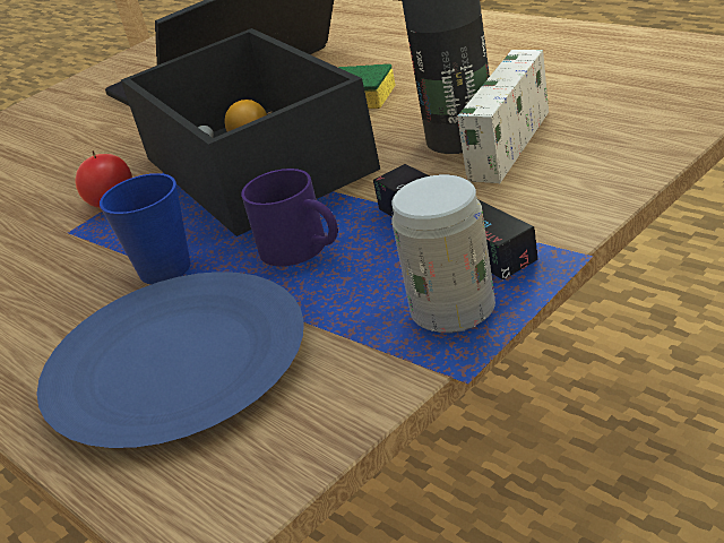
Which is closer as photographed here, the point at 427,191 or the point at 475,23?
the point at 427,191

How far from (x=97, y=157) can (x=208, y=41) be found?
0.268 metres

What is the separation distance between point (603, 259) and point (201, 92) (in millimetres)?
633

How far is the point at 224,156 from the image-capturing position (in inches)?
42.42

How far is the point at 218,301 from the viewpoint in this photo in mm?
1003

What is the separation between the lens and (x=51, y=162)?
141.5cm

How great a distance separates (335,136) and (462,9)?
0.201 m

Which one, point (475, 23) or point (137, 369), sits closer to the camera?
point (137, 369)

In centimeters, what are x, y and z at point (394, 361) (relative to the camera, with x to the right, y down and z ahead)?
(2.9, 8.1, 88.2)

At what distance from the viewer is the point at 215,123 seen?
137.8cm

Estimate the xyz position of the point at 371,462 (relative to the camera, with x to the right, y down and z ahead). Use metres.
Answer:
(0.008, 0.156, 0.800)

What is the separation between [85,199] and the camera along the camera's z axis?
122.9cm

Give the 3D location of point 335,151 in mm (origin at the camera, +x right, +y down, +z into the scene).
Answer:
(-31, -142, 1151)

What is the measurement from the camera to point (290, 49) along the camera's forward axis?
1259mm

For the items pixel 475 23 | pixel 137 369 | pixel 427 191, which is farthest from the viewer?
pixel 475 23

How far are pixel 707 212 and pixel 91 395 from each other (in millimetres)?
1592

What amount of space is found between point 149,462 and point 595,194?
54.3cm

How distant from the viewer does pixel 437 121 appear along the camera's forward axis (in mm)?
1176

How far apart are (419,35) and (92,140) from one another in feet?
1.902

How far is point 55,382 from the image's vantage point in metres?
0.929

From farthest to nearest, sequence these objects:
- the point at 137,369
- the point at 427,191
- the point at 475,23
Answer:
1. the point at 475,23
2. the point at 137,369
3. the point at 427,191

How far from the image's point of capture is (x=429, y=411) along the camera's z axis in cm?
83.9
